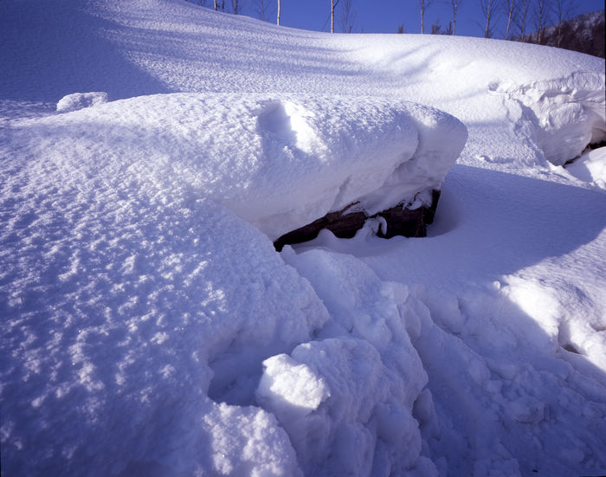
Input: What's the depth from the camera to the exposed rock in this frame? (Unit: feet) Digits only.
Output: 8.2
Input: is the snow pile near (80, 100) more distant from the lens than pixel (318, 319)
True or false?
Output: true
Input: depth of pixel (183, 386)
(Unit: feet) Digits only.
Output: 4.0
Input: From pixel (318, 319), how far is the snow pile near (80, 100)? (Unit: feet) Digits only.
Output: 8.0
